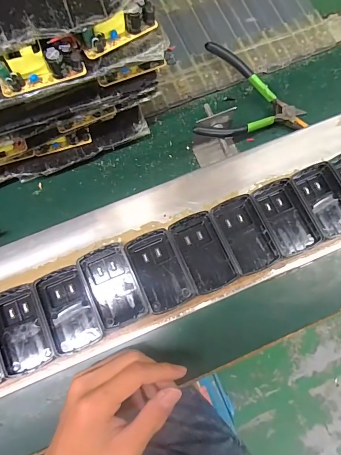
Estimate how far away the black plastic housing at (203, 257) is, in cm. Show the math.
Endpoints: (186, 217), (219, 288)
True span ≈ 7.2 cm
Span in the image = √((219 − 186)² + (288 − 217)²) = 78 px
Focal length ≈ 320 px
Depth = focal length × true span ÷ span in the image = 320 × 7.2 ÷ 78 = 29.5 cm
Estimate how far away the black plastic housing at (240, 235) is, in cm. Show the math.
Endpoints: (227, 200), (262, 269)
True span ≈ 7.2 cm
Span in the image = √((262 − 227)² + (269 − 200)²) = 77 px
Depth = focal length × true span ÷ span in the image = 320 × 7.2 ÷ 77 = 29.9 cm
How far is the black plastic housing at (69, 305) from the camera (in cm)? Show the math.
Endpoints: (54, 272), (81, 349)
True span ≈ 7.1 cm
Span in the image = √((81 − 54)² + (349 − 272)²) = 82 px
Depth = focal length × true span ÷ span in the image = 320 × 7.1 ÷ 82 = 27.7 cm
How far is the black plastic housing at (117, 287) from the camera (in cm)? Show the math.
Endpoints: (97, 250), (127, 324)
True span ≈ 7.1 cm
Span in the image = √((127 − 97)² + (324 − 250)²) = 80 px
Depth = focal length × true span ÷ span in the image = 320 × 7.1 ÷ 80 = 28.4 cm
